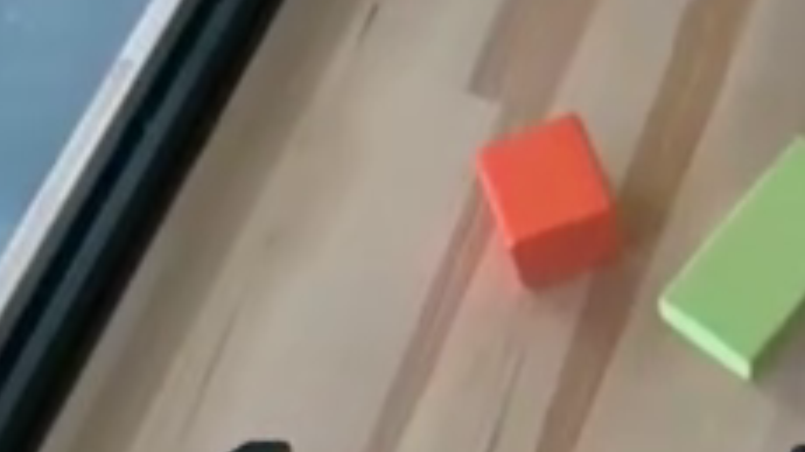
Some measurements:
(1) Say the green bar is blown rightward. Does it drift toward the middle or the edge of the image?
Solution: the edge
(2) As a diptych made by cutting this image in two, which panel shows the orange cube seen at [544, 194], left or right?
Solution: right
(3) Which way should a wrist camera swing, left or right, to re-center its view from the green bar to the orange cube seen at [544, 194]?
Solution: left
